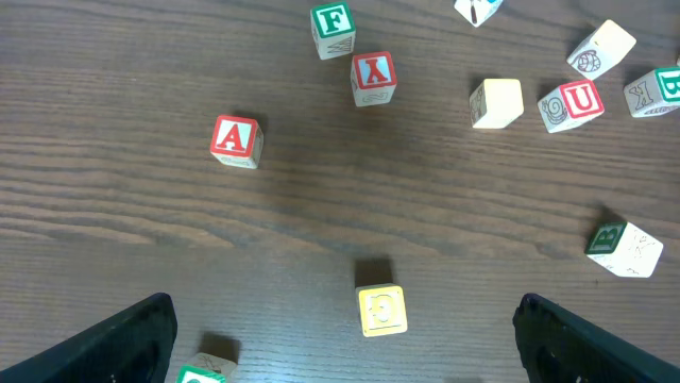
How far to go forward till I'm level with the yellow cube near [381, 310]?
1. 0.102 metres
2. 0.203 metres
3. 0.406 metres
1. 0.102 metres
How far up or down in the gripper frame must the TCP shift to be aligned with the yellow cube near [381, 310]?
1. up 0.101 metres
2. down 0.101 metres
2. down 0.101 metres
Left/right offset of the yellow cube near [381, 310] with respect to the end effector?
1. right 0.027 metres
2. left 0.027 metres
1. right 0.027 metres
